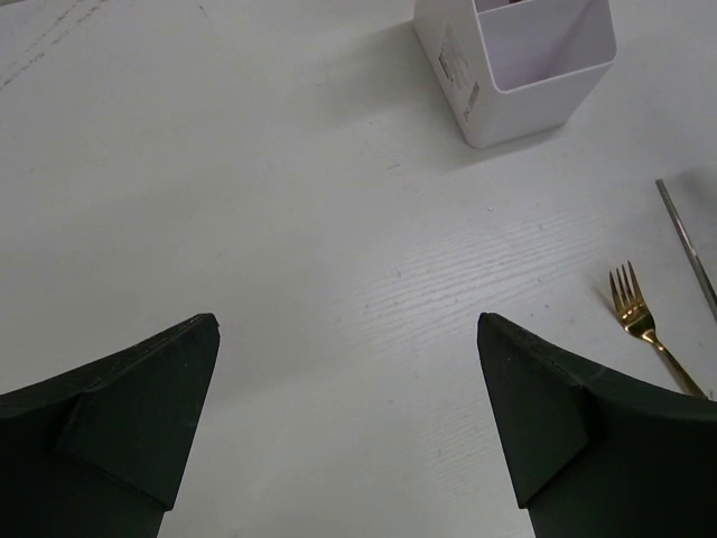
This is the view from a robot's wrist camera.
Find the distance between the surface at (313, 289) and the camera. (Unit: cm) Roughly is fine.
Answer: Its depth is about 32 cm.
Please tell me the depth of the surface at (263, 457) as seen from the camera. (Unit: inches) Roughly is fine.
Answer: The surface at (263, 457) sits about 11 in away.
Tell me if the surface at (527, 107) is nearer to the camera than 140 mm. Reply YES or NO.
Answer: NO
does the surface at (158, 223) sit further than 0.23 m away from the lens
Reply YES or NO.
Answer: YES
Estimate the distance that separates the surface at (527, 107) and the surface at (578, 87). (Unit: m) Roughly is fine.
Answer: Somewhere around 0.04 m.
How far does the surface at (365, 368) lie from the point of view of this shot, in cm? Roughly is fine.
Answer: Around 30 cm.
